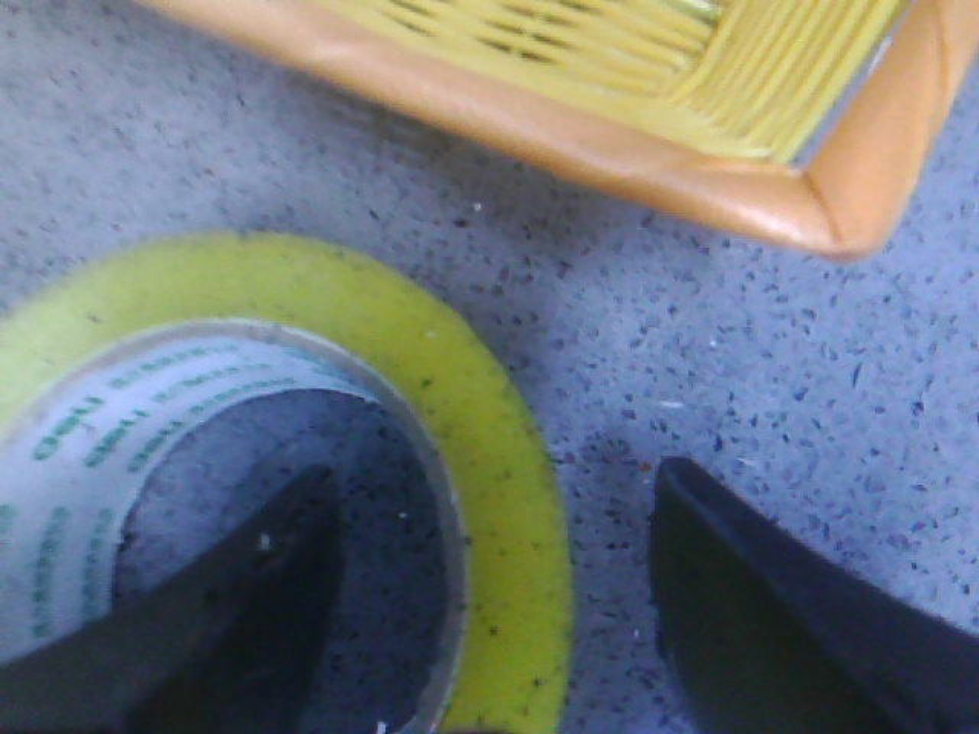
Operator: Should the hand be moved left or right to match up with the yellow basket seen at (678, 106)?
Robot: right
Operator: Work out where to send the fingers, relative to themselves, to reach the tape seen at (172, 332). Answer in millimeters.
Robot: 48 to the left; 32 up; 12 forward
Operator: Along the approach direction, how far must the gripper still advance to reach the yellow basket seen at (678, 106) in millimeters? Just the number.
Robot: 56
